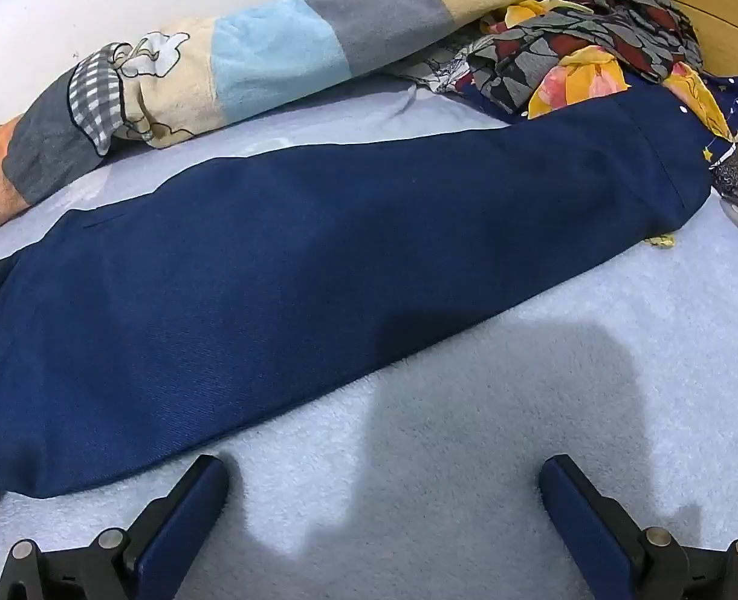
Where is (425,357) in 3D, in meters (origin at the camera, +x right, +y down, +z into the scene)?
(0.019, 0.018, 0.120)

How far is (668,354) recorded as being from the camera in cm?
11.6

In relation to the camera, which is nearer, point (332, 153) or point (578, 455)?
point (578, 455)

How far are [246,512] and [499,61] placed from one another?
36.7 cm

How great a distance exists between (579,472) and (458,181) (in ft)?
0.418

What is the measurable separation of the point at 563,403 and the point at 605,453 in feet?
0.073

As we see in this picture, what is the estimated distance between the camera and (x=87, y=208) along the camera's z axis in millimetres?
255

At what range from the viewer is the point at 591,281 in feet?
0.478

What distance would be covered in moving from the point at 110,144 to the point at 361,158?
0.329 meters

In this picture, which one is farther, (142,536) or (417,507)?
(417,507)

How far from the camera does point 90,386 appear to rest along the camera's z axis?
0.100 meters

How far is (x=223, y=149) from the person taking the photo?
28.3 cm

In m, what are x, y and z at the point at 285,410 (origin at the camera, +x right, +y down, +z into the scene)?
(-0.025, 0.033, 0.107)

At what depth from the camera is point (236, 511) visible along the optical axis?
0.085 meters

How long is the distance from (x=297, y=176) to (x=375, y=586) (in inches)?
6.31

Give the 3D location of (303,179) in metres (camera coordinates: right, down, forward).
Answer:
(-0.030, -0.055, 0.161)

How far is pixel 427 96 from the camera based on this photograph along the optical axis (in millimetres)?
359

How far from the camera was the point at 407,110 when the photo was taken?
1.042 ft

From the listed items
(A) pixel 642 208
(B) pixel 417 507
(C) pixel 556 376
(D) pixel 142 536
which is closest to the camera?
(D) pixel 142 536

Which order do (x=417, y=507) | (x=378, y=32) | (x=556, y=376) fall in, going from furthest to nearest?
(x=378, y=32) → (x=556, y=376) → (x=417, y=507)

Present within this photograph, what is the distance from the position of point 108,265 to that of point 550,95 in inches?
12.21

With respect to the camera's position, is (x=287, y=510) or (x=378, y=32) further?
(x=378, y=32)

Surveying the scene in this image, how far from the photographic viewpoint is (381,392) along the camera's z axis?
0.364ft
